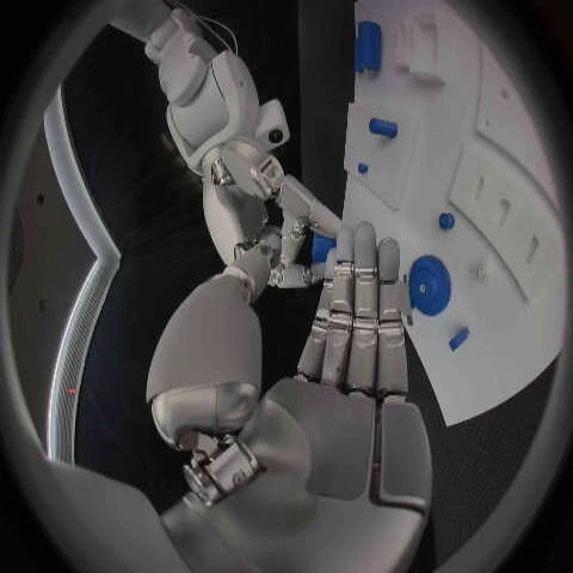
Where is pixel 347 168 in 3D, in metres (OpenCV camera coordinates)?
(0.112, -0.182, 0.269)

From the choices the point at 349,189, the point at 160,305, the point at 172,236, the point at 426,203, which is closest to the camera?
the point at 426,203

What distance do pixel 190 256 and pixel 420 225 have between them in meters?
1.277

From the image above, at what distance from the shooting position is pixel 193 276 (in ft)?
3.070

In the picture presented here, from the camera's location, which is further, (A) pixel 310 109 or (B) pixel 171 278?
(B) pixel 171 278

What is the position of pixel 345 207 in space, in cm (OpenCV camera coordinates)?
(12.8, -14.7, 34.3)

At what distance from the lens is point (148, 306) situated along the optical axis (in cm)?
79.2

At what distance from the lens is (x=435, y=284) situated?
0.139 meters

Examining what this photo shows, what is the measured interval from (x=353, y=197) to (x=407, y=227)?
0.478 feet

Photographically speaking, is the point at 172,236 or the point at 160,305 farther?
the point at 172,236

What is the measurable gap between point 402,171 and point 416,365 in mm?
231

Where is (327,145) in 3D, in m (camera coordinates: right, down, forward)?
(0.097, -0.290, 0.347)

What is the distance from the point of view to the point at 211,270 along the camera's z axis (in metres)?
0.955

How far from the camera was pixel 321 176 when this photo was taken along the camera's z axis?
433 mm

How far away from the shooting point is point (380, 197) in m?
0.212

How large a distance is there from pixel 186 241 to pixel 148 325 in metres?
0.657

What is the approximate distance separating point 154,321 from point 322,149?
1.043 meters

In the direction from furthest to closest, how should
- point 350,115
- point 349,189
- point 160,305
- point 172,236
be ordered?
1. point 172,236
2. point 160,305
3. point 349,189
4. point 350,115

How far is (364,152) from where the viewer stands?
210mm

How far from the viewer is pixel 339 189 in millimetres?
355

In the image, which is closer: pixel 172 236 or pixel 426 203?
pixel 426 203

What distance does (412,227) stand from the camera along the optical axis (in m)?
0.173

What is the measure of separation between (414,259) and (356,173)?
0.516ft
